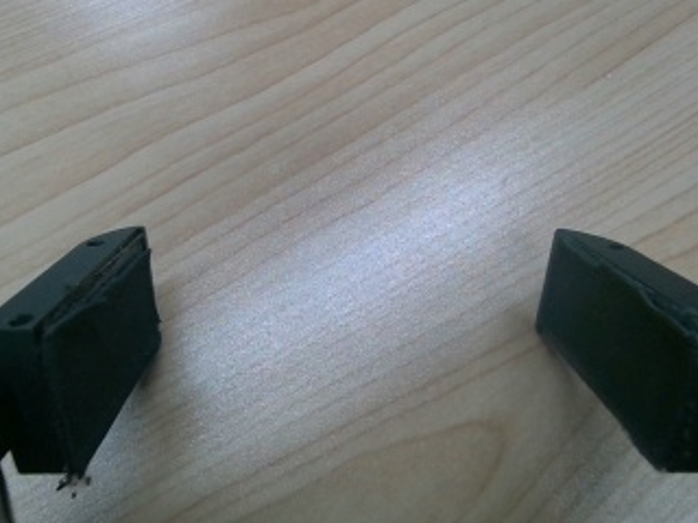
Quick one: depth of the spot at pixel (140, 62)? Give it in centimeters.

Roughly 13.1 cm from the viewpoint.

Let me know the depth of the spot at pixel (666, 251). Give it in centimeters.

I'd estimate 12.0 cm.

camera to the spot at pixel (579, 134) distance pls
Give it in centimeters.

Looks like 13.2 cm.

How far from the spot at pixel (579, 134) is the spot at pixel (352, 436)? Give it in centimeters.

I'd say 10.0 cm.

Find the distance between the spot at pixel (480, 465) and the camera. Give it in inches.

Depth: 3.8 in.

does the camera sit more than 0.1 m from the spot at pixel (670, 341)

no

